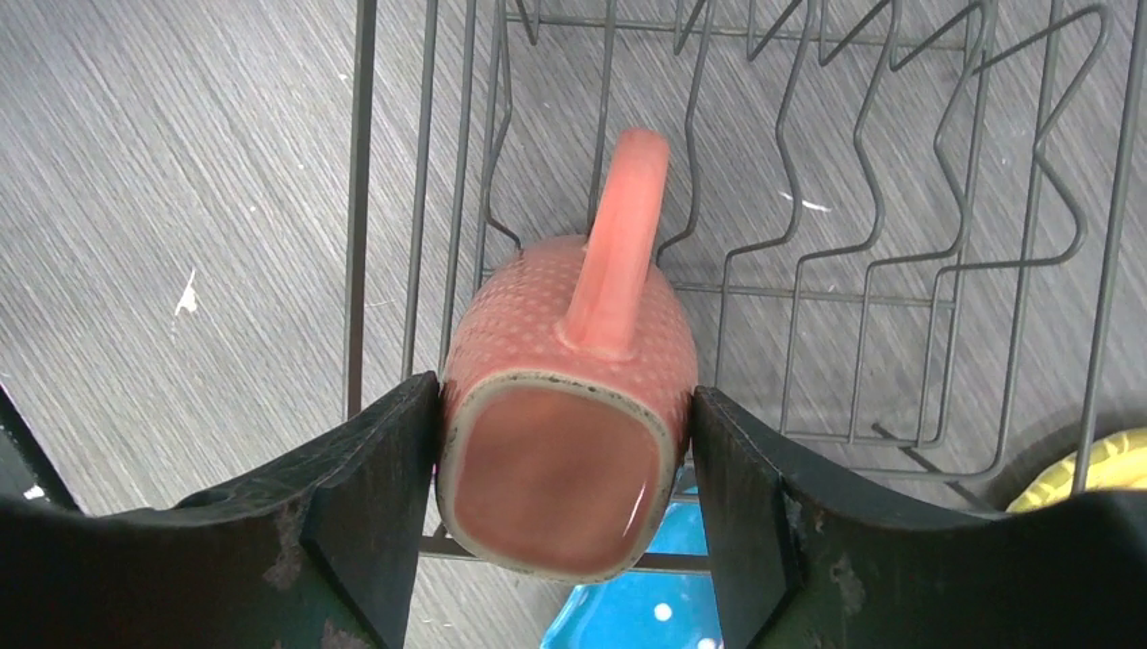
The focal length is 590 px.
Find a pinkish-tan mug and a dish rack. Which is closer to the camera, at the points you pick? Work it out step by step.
Pinkish-tan mug: at (571, 361), depth ≈ 12.6 cm
Dish rack: at (794, 30), depth ≈ 26.7 cm
Depths: 12.6 < 26.7
Closer: pinkish-tan mug
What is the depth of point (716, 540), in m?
0.119
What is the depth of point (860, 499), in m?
0.075
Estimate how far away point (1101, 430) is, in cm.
27.8
